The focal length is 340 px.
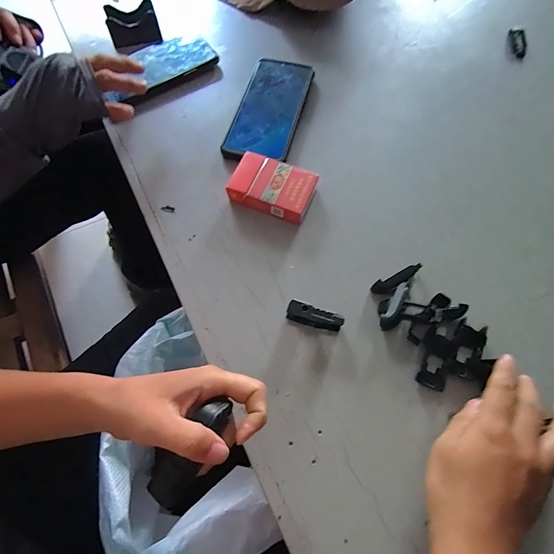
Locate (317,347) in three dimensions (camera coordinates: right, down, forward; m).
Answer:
(0.038, 0.067, 0.319)

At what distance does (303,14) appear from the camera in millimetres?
480

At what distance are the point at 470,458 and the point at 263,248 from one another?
0.25 m

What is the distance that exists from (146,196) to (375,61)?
363 mm

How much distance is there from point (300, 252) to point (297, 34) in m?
0.34

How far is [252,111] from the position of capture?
0.42 m

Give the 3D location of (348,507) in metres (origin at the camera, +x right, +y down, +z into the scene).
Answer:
(0.058, 0.184, 0.270)

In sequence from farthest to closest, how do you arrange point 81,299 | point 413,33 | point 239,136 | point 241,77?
1. point 81,299
2. point 413,33
3. point 241,77
4. point 239,136

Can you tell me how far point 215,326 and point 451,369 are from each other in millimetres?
223

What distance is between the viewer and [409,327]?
1.055 ft

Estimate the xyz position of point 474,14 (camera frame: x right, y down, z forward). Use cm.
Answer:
(30.3, -40.1, 51.5)

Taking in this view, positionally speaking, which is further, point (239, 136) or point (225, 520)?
point (239, 136)

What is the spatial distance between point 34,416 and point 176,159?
0.30 metres

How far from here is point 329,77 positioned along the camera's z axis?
452mm

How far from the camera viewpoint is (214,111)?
434 millimetres

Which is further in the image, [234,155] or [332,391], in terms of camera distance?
[234,155]

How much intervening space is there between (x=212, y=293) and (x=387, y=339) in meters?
0.17

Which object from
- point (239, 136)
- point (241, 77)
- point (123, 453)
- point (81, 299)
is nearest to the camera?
point (123, 453)

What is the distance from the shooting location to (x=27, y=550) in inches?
12.68

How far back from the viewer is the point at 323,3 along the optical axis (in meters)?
0.47

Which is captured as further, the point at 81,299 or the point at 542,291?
the point at 81,299

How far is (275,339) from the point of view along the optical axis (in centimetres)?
32.3

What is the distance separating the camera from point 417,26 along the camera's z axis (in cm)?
50.9
